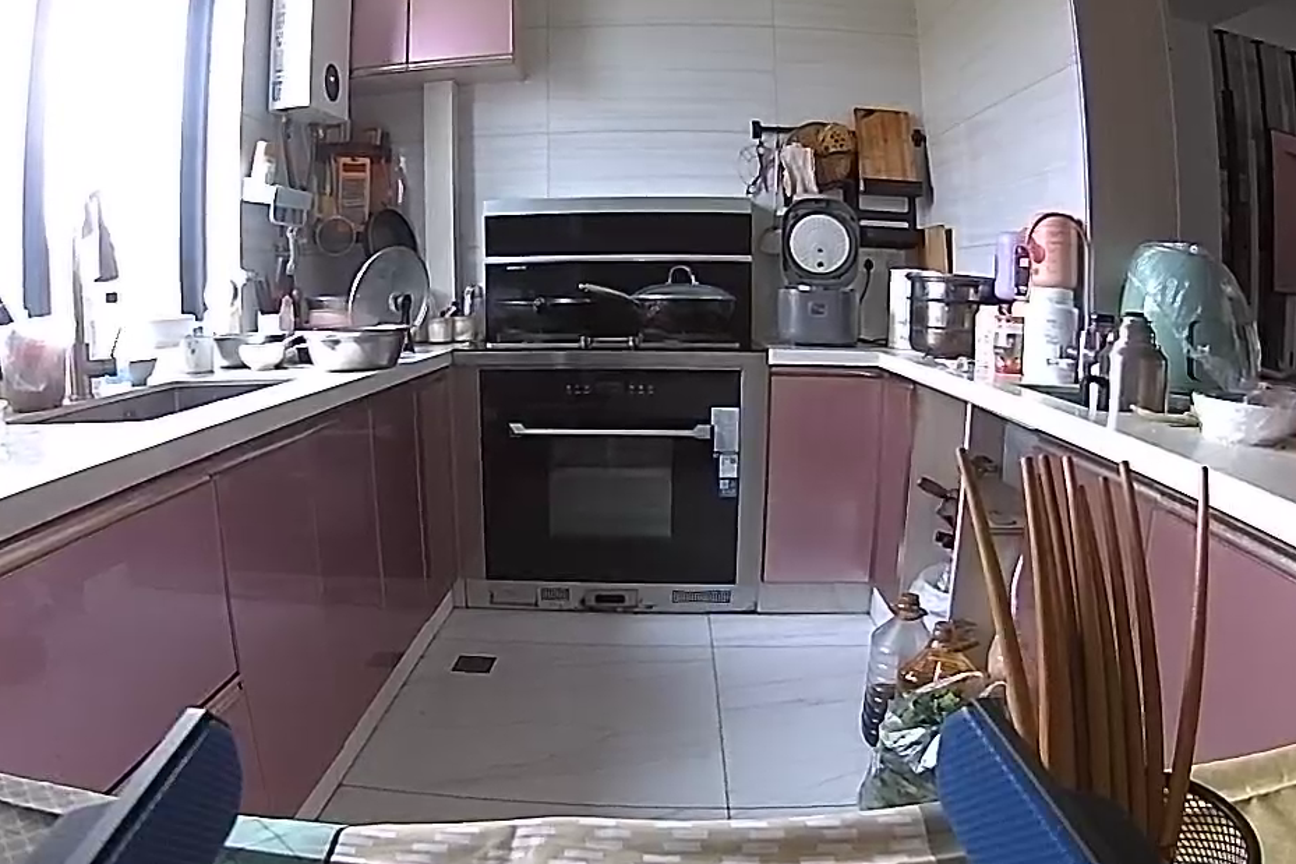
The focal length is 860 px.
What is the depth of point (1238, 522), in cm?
71.9
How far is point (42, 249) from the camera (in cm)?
153.4
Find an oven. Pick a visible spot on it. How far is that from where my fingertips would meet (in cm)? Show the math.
Where the fingertips would meet: at (585, 693), depth ≈ 13.1 cm
Oven: at (620, 458), depth ≈ 247.5 cm
Forward = object depth − fingertip depth = 247.5 − 13.1 = 234.4 cm
Right of the fingertips ≈ 9.6 cm
Down from the fingertips ≈ -6.4 cm
Straight-line distance = √(forward² + right² + down²) = √(234.4² + 9.6² + (-6.4)²) = 234.7 cm
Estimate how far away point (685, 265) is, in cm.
266.8
